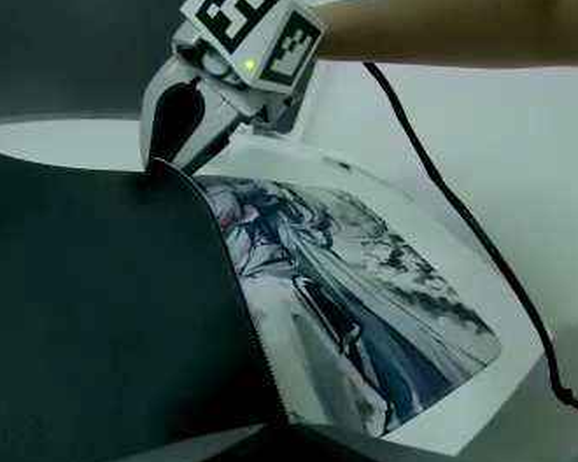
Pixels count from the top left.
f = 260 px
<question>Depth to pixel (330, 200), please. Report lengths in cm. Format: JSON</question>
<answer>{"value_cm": 35.3}</answer>
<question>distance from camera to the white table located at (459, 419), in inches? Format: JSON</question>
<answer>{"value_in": 4.8}</answer>
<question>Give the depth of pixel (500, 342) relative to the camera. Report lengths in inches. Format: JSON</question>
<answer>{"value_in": 8.1}</answer>
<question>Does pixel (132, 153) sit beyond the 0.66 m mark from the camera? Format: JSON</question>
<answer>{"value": false}</answer>
